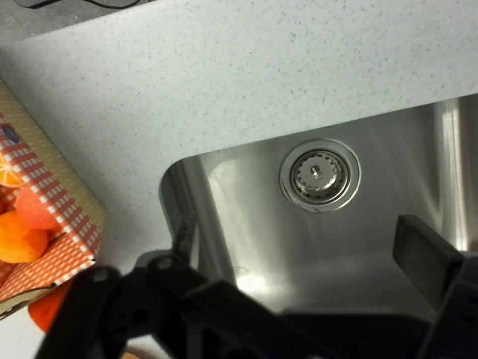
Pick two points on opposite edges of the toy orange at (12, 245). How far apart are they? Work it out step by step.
Actual span ≈ 4.5 cm
Edge pixels: (3, 261), (25, 225)
Span in pixels = √((25 - 3)² + (261 - 225)²) = 42 px
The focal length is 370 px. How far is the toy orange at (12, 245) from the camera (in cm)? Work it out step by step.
Distance = focal length × actual span / span in pixels = 370 × 4.5 / 42 = 39.6 cm
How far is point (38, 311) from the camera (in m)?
0.396
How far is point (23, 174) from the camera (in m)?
0.297
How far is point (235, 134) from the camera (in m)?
0.370
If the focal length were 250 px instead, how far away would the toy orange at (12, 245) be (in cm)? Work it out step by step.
Distance = focal length × actual span / span in pixels = 250 × 4.5 / 42 = 26.8 cm
